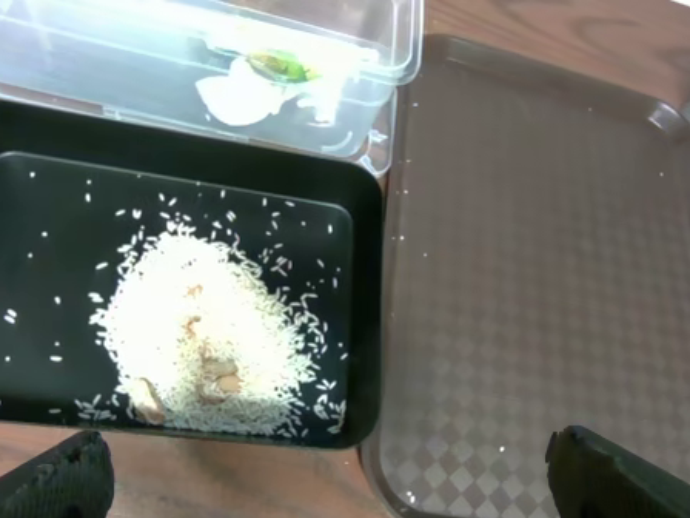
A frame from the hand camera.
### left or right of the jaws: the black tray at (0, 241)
My answer: left.

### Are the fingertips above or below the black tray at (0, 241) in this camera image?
In the camera image, the fingertips are below the black tray at (0, 241).

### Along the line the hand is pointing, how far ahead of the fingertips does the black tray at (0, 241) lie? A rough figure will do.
Approx. 0.22 metres.

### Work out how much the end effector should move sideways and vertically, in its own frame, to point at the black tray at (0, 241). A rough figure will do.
It's 0.20 metres to the left and 0.04 metres down.

